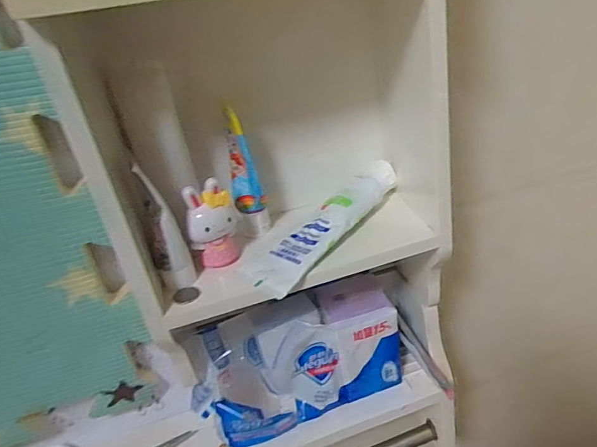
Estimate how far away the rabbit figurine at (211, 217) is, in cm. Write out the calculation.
Edges: (208, 177), (221, 268)
Physical size: about 7.0 cm
Apparent size = sqrt((221 - 208)^2 + (268 - 177)^2) = 92 px
Focal length: about 470 px
Depth = focal length * physical size / apparent size = 470 * 7.0 / 92 = 35.8 cm
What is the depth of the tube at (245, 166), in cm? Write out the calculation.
Edges: (225, 107), (266, 233)
Physical size: about 11.1 cm
Apparent size = sqrt((266 - 225)^2 + (233 - 107)^2) = 133 px
Depth = focal length * physical size / apparent size = 470 * 11.1 / 133 = 39.2 cm
